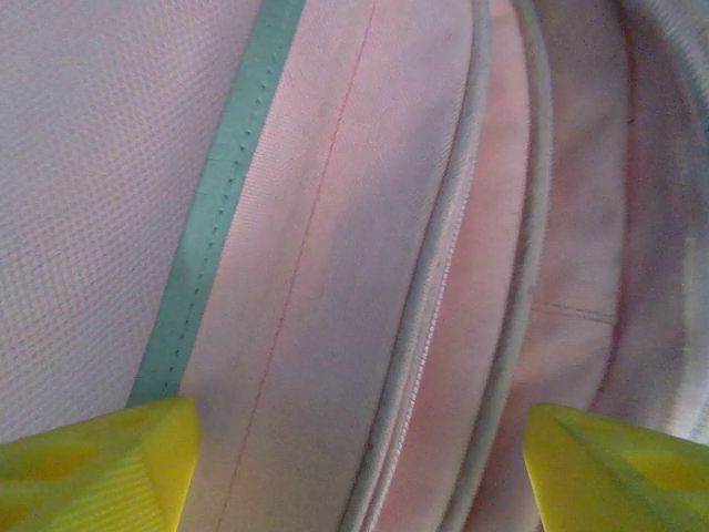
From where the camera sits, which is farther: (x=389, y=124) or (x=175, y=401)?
(x=389, y=124)

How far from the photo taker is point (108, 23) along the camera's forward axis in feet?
0.345

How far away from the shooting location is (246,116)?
4.14 inches

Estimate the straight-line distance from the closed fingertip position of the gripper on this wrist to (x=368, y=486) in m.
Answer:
0.015

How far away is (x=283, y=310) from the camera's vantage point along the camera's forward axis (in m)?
0.102

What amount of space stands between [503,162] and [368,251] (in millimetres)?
50

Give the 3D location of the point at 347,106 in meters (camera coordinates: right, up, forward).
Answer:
(-0.002, 0.041, 0.111)

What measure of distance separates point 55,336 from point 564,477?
105 millimetres

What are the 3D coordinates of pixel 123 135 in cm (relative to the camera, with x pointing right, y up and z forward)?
(-5.5, 3.1, 10.1)

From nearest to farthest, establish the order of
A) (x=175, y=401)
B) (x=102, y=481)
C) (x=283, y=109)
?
(x=102, y=481) < (x=175, y=401) < (x=283, y=109)

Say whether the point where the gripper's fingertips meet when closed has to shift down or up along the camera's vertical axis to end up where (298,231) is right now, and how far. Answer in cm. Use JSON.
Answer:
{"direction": "up", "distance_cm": 4.3}

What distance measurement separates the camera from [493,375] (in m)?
0.114

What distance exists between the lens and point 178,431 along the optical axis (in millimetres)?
85

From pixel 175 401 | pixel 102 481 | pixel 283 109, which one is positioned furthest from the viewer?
pixel 283 109

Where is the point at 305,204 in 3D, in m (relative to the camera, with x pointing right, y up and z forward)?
(-0.012, 0.015, 0.107)

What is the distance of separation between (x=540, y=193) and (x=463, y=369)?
54mm

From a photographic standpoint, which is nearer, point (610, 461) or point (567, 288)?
point (610, 461)

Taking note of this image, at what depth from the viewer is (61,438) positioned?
0.072 metres

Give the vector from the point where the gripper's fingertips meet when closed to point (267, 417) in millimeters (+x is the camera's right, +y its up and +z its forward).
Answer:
(-21, 1, 3)

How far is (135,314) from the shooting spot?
0.098m

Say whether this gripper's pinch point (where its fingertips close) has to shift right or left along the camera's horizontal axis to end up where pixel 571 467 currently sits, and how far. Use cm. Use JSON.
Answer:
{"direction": "right", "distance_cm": 3.6}

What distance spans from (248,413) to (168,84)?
0.082 meters

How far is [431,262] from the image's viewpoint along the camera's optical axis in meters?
0.098

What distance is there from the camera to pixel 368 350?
100 mm

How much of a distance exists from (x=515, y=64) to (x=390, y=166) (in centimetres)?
5.4
